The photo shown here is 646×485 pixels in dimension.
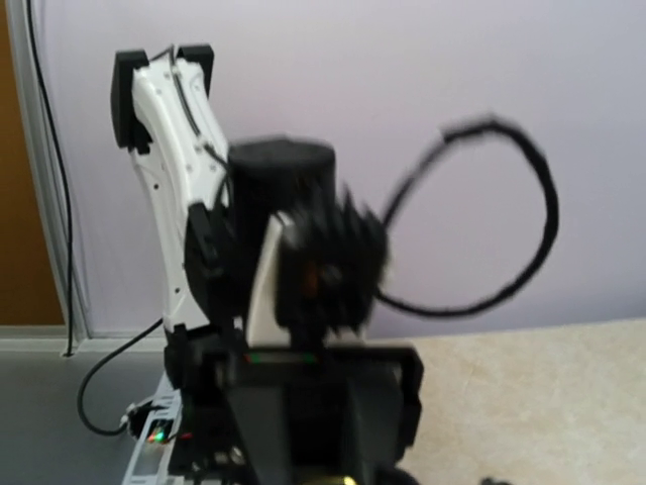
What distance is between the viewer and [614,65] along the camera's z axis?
2.242ft

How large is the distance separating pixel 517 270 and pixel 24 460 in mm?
754

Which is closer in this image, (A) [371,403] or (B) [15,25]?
(A) [371,403]

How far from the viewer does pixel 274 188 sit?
24.8 cm

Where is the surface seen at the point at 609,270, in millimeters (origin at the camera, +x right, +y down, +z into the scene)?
(498, 47, 810)

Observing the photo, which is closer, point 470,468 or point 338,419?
point 338,419

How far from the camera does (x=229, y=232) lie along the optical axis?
326 millimetres

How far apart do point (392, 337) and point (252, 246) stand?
61.3cm

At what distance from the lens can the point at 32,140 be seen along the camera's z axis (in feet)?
2.227

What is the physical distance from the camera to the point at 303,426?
19.8 cm

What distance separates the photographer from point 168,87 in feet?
1.417

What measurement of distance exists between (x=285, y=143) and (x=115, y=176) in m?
0.519

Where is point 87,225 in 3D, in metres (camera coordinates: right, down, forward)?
(-0.353, -0.026, 0.749)

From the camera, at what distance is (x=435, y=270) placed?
2.615ft

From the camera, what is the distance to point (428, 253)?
78.5 centimetres

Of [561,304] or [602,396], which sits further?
[561,304]

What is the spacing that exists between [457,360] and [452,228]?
19.8cm

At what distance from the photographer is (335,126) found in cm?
71.0

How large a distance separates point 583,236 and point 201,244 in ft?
2.240

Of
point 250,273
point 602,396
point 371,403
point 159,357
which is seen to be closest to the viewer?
point 371,403

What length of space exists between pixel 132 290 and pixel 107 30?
15.51 inches

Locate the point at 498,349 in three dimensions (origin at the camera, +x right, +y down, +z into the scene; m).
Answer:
(0.269, 0.158, 0.736)

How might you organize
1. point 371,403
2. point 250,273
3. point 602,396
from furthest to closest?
1. point 602,396
2. point 250,273
3. point 371,403
